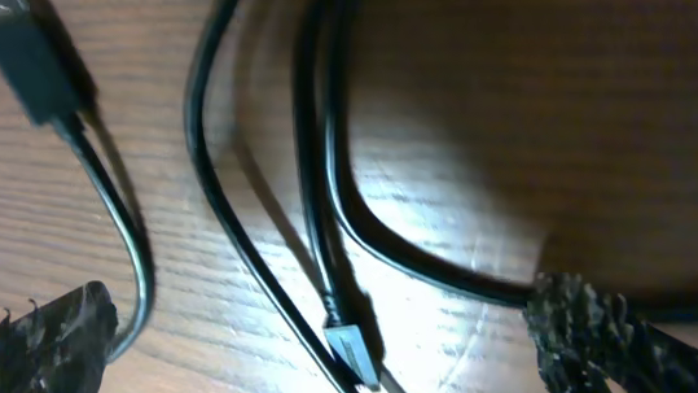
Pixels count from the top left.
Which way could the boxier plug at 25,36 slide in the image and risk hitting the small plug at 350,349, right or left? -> right
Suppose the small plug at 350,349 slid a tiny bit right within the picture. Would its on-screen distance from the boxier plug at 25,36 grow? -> yes
